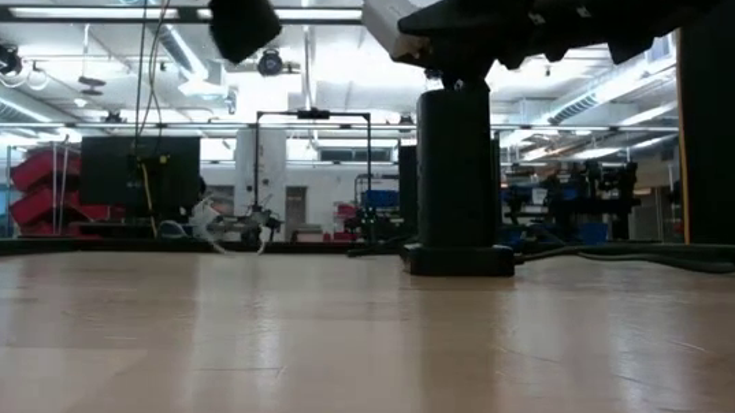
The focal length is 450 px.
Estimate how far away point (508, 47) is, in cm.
37.2
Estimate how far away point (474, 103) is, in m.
0.40
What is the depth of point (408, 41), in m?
0.36
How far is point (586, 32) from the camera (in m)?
0.36
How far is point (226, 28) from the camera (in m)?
0.39
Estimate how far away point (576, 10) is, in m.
0.34
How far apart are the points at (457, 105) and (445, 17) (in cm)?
11.8
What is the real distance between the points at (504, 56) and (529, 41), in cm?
2.6
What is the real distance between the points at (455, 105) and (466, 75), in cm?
6.7
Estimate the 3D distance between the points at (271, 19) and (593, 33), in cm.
26.5
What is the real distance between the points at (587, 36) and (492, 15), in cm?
10.0
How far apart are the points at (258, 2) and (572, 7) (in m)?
0.25
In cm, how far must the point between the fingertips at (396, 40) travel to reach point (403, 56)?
1.5
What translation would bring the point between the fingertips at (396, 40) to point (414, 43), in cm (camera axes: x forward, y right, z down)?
1.1, 1.6, -0.1
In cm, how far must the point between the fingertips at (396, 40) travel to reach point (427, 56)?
2.9
